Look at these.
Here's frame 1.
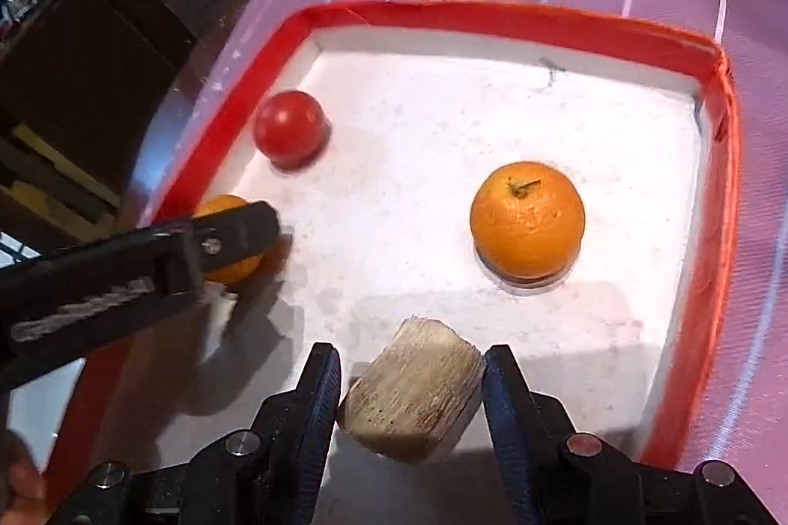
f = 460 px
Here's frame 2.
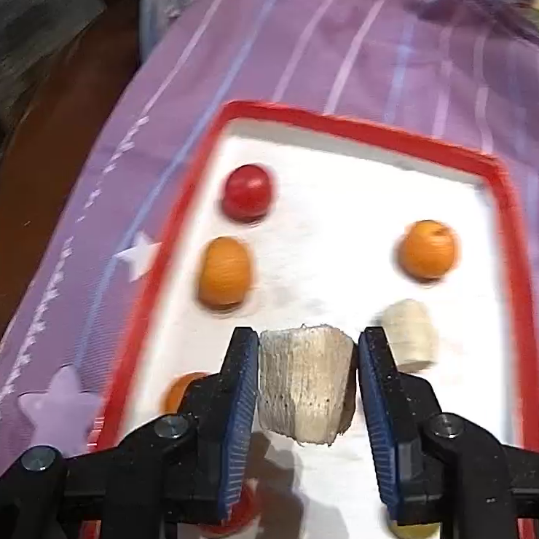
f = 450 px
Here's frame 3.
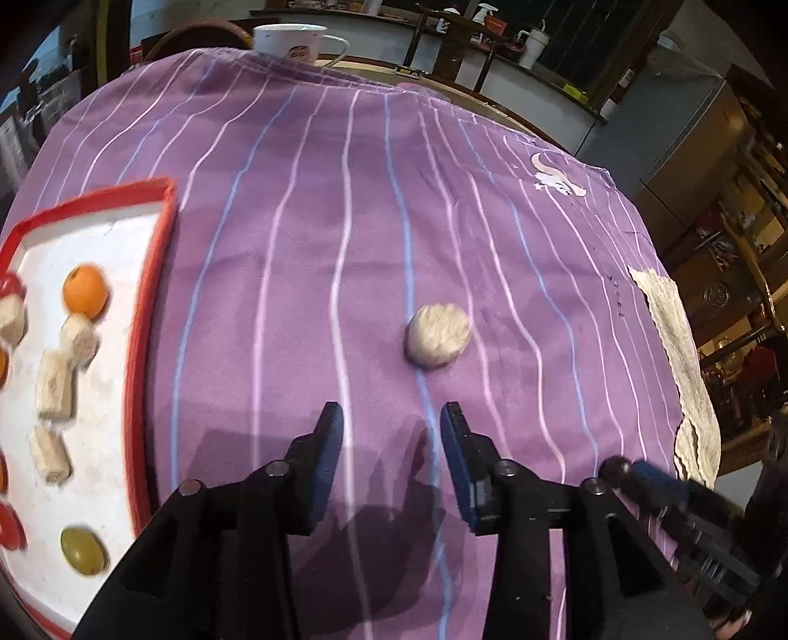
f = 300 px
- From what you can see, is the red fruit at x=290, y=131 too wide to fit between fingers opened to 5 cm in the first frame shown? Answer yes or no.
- No
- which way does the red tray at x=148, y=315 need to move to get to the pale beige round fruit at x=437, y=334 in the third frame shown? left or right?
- Right
